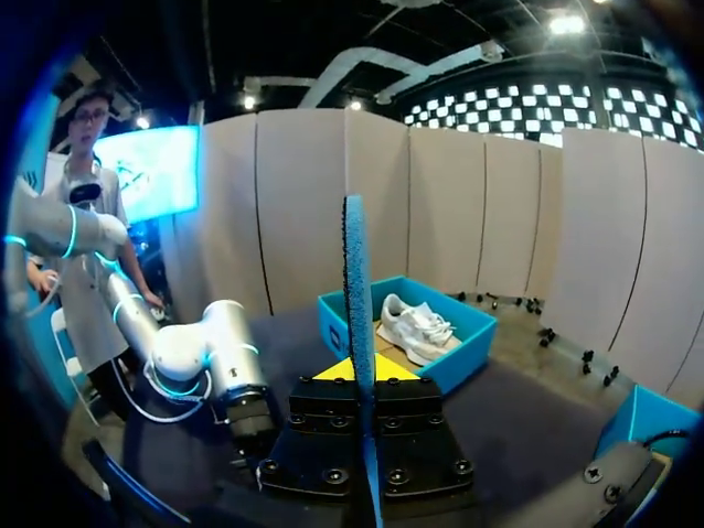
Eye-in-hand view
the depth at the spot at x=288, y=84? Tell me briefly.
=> Its depth is about 4.18 m.
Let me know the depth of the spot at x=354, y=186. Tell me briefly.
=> Approximately 1.75 m.
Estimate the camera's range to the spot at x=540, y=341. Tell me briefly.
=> The depth is 1.52 m.
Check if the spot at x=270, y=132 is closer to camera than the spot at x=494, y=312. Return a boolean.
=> True
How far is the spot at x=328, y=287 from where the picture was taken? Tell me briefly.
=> Close to 1.91 m.
